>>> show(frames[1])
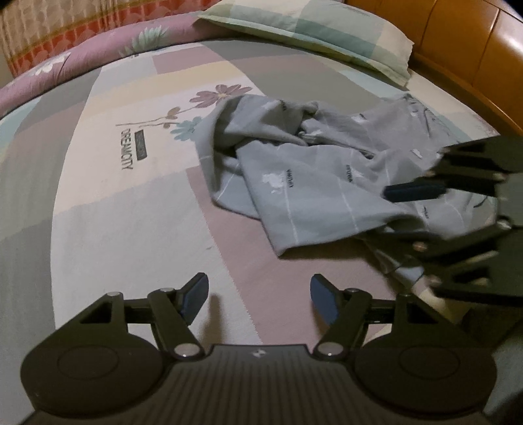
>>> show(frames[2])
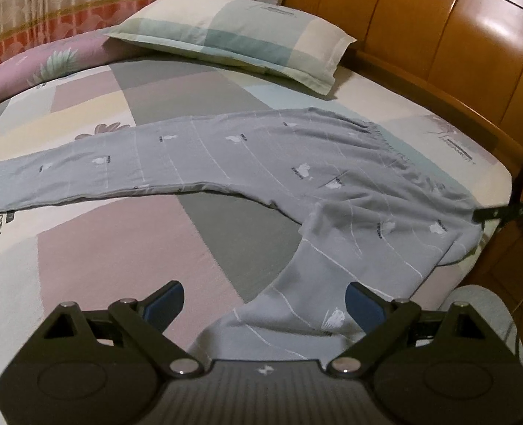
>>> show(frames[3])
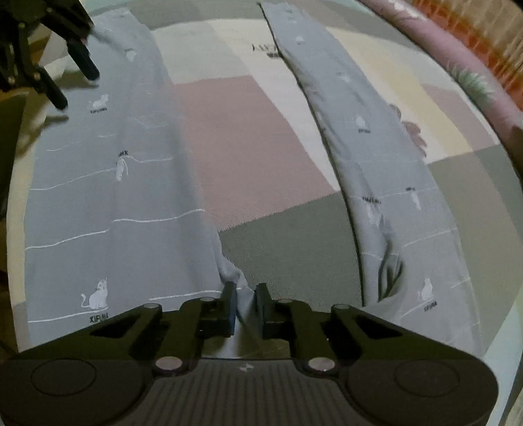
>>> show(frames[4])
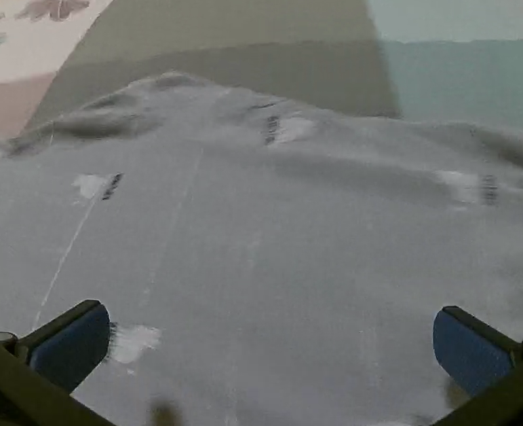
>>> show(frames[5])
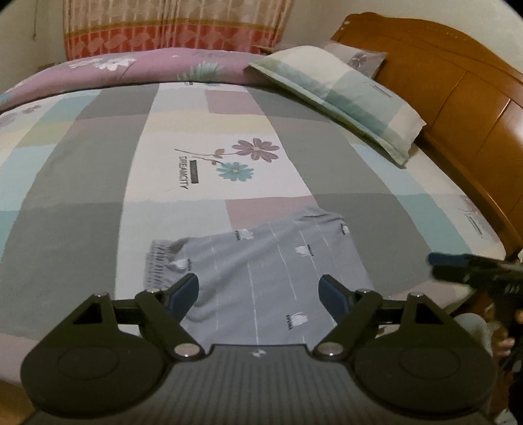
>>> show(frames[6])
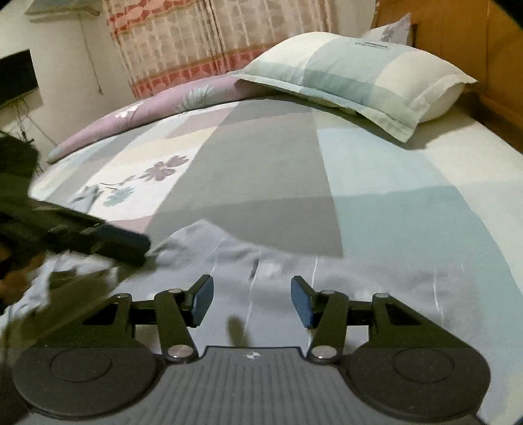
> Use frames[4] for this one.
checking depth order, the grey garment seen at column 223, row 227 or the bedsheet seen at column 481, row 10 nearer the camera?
the grey garment
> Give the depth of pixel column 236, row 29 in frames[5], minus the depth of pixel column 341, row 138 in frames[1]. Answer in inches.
63.0 inches
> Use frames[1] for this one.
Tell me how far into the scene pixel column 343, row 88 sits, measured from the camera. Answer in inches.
about 16.8 inches
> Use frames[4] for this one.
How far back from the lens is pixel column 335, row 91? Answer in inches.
about 11.7 inches
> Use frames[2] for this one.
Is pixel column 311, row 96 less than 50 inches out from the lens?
yep
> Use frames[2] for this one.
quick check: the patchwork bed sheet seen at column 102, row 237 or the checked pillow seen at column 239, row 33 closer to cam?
the patchwork bed sheet
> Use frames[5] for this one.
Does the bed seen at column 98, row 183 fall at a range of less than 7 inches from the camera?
nope
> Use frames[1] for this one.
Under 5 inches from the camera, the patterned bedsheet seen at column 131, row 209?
nope
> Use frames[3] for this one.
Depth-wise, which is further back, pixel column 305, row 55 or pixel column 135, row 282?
pixel column 305, row 55
